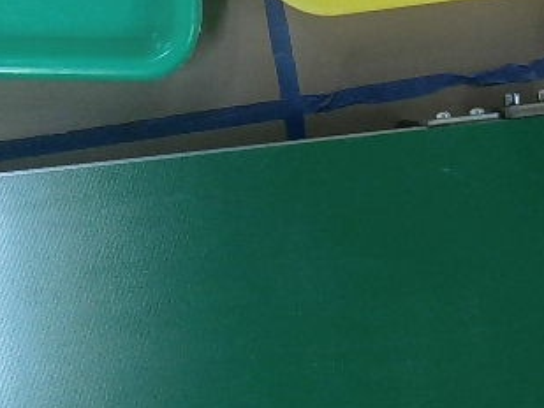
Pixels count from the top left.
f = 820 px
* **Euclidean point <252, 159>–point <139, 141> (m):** 0.09
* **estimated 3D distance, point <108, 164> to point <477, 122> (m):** 0.16
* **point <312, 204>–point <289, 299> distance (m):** 0.04
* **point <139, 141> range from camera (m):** 0.42
